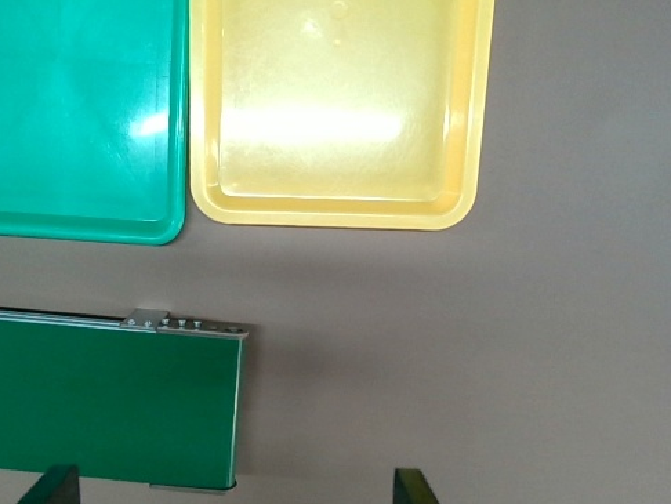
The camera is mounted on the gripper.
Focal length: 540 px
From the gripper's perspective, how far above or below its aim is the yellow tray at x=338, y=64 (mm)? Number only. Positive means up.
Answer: 227
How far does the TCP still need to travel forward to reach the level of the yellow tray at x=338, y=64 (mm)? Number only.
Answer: 362
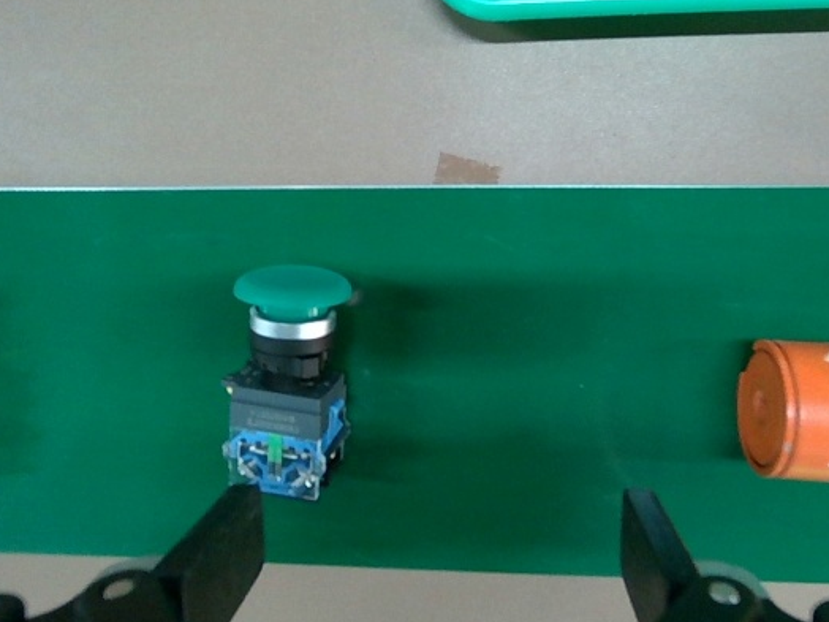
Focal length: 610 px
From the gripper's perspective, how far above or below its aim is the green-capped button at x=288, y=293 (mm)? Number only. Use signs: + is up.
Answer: 51
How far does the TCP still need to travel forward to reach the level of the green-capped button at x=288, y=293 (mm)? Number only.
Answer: 48
